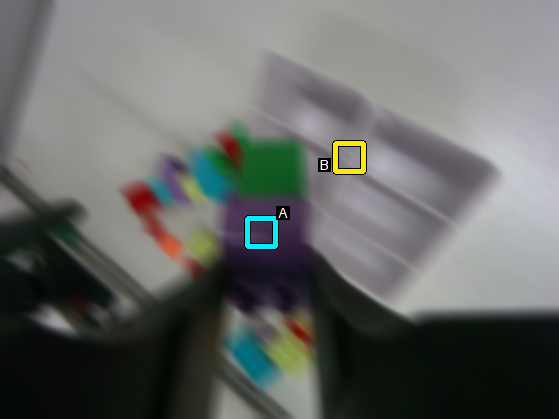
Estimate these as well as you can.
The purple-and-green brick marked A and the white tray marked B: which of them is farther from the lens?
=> the white tray
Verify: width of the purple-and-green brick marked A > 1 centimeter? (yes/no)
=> yes
